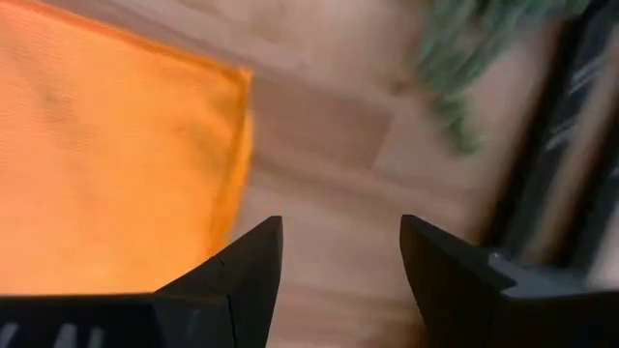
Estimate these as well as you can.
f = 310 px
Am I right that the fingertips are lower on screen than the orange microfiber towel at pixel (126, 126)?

yes

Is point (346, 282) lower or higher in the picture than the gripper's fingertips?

lower

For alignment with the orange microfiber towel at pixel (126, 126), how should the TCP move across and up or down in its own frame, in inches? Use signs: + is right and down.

(-4.4, -0.9)

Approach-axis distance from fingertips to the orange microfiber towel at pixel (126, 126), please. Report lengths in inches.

2.6

